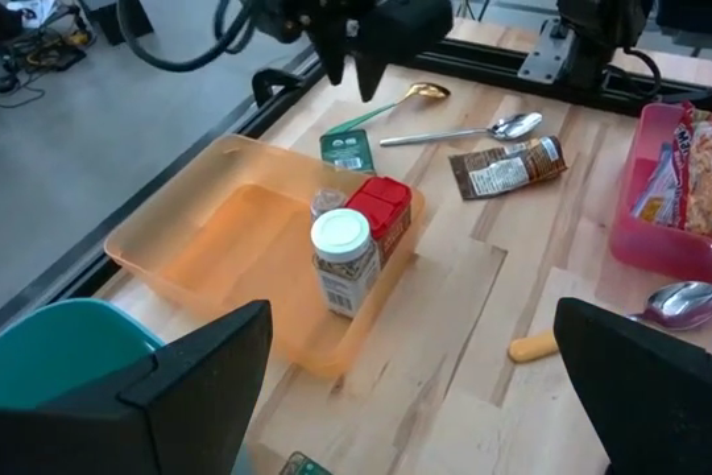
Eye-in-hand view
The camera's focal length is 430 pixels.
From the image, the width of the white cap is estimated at 0.04 m.
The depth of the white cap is 0.33 m.
